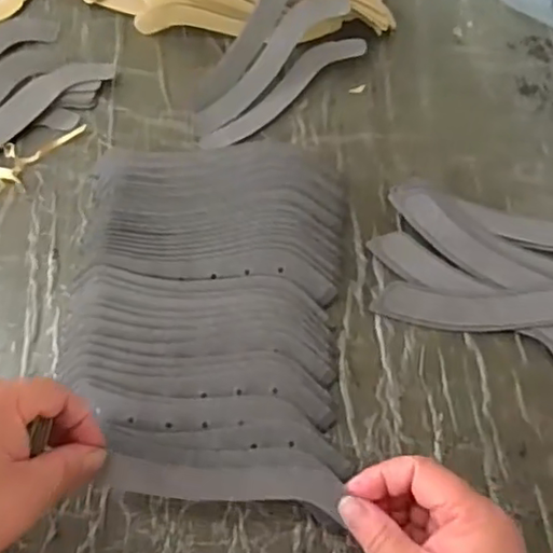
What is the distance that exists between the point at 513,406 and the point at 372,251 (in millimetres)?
129

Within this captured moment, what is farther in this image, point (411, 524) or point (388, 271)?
point (388, 271)

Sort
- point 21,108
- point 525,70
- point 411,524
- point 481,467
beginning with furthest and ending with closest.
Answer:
point 525,70
point 21,108
point 481,467
point 411,524

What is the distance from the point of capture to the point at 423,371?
0.429 m

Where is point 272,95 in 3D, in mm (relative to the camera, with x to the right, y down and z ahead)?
(-4, -134, 486)

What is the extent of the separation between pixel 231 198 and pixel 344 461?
0.580ft

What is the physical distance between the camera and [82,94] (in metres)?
0.469

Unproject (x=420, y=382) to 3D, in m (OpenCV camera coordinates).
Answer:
(0.089, 0.065, 0.426)

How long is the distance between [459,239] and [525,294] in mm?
54

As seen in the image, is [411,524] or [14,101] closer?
[411,524]

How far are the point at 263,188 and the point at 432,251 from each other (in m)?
0.122

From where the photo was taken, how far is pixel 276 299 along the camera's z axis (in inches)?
16.52

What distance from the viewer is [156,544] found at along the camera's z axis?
0.377 m

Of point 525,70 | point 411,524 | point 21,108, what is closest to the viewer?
point 411,524

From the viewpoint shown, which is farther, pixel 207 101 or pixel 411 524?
pixel 207 101

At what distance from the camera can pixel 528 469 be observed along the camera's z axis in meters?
0.415

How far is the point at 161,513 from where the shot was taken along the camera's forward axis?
383mm

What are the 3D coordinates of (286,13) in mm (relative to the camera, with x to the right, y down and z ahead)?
(7, -193, 479)

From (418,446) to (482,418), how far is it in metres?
0.045

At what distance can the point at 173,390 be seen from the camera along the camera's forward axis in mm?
397

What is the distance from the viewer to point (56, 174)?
1.465ft

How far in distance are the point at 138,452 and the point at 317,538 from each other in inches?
4.42

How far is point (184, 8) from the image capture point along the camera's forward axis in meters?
0.480
